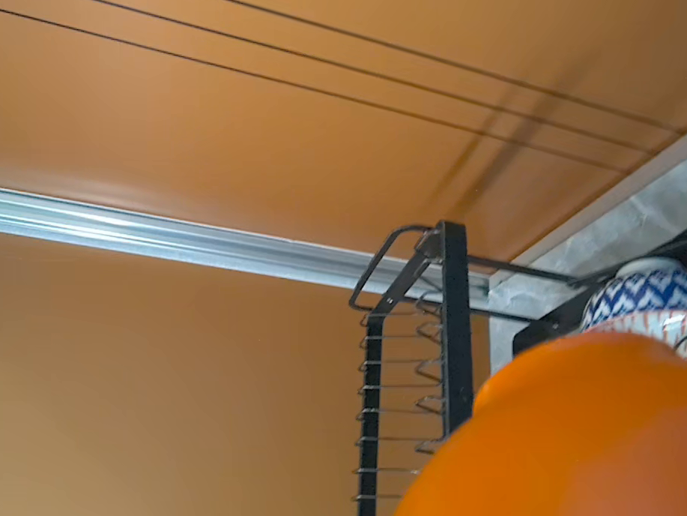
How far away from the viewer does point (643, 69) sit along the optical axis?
1.387 feet

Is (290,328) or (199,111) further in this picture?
(290,328)

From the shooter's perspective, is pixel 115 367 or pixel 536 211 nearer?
pixel 536 211

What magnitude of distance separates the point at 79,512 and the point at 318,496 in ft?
0.97

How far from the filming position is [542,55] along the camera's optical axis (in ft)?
1.38

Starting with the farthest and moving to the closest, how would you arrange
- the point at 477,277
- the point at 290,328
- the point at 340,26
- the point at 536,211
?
the point at 477,277
the point at 290,328
the point at 536,211
the point at 340,26

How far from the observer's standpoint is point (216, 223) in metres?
0.74

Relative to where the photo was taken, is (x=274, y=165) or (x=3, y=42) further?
(x=274, y=165)

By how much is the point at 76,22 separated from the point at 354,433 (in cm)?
57.0

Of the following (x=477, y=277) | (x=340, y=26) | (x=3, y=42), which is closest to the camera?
(x=340, y=26)

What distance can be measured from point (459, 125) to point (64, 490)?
615 mm

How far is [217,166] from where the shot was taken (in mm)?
612

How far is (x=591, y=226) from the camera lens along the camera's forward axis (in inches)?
22.51

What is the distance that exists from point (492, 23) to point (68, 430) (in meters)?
0.65

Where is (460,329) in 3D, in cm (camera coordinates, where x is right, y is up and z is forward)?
(7.7, -4.4, 32.8)

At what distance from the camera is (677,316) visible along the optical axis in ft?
1.09

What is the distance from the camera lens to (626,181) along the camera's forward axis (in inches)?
21.47

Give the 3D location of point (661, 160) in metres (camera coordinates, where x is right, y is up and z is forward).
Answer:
(0.326, 0.094, 0.500)

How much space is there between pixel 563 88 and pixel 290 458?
55.0 centimetres

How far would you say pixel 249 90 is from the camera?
19.36 inches

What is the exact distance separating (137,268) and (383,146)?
1.349 ft

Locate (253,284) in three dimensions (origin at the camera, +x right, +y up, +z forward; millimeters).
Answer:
(-135, -38, 777)

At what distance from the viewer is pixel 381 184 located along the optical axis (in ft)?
2.03
